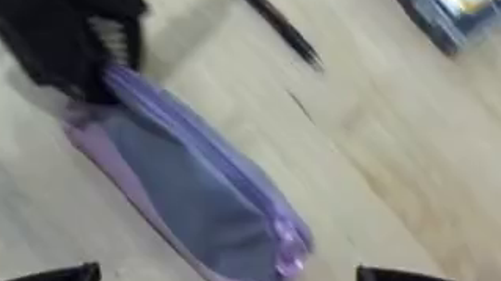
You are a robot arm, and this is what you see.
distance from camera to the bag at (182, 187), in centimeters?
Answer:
40.3 centimeters
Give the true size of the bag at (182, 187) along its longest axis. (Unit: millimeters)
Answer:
179 millimeters
